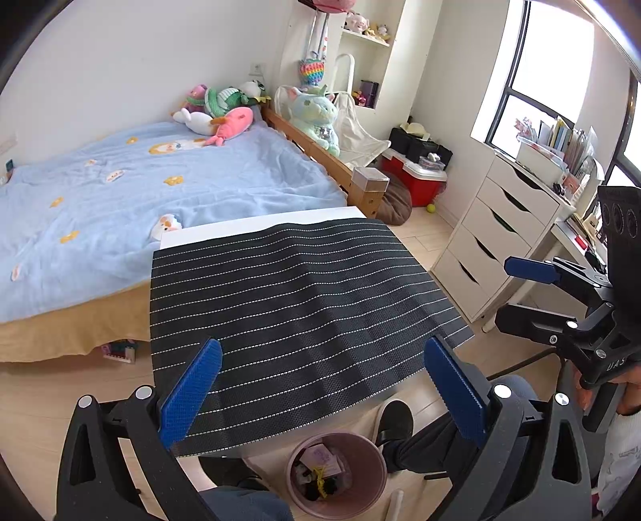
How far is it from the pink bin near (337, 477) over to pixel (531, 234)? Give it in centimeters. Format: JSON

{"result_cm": 100.0}

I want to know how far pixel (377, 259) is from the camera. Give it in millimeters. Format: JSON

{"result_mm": 396}

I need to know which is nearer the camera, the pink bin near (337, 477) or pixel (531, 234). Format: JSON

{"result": "pink bin near (337, 477)"}

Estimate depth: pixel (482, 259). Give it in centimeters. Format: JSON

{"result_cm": 88.9}

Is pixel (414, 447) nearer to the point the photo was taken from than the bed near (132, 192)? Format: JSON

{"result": true}

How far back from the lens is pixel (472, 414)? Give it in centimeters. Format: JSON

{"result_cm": 6.1}

